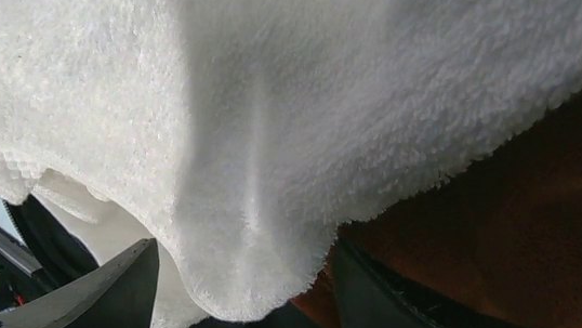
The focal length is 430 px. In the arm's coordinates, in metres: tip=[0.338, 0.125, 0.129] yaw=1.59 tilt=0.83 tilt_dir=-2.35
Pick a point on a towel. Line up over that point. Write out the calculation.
Towel: pixel (251, 92)
Going straight down, the gripper lands at: (243, 244)
Offset right in the picture ~ 0.017 m
Offset up in the picture ~ 0.054 m
Picture right, in the arm's axes = (cos(yaw), sin(yaw)) = (cos(1.59), sin(1.59)) = (-0.019, 1.000)
Picture up, in the arm's axes = (-sin(yaw), cos(yaw)) = (-1.000, -0.019)
Move = offset right * picture right + offset up * picture up = 0.017 * (-0.019, 1.000) + 0.054 * (-1.000, -0.019) = (-0.054, 0.016) m
New position = tip + move = (0.338, 0.125) + (-0.054, 0.016) = (0.284, 0.141) m
Distance to move = sqrt((-0.054)**2 + 0.016**2) = 0.056 m
Lined up to begin with (within 0.02 m)? 0.056 >= 0.02, so no
